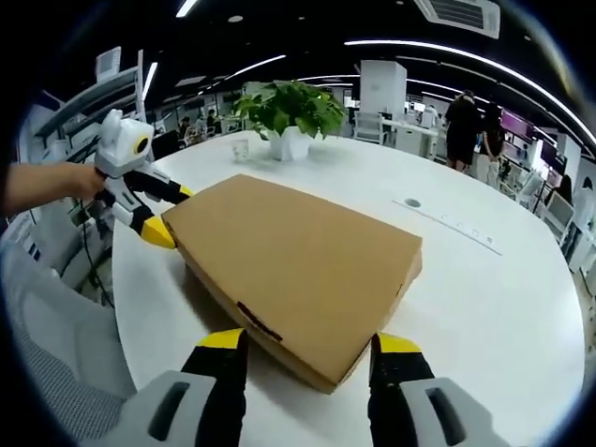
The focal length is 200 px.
Query: Is the camera closer to pixel column 176, row 252 than to pixel column 379, row 166?
Result: yes
Query: Is the camera closer to pixel column 453, row 222 than to pixel column 439, row 330?
Result: no
Query: Is the camera closer to pixel column 151, row 306 than to pixel column 431, row 258?
Result: yes
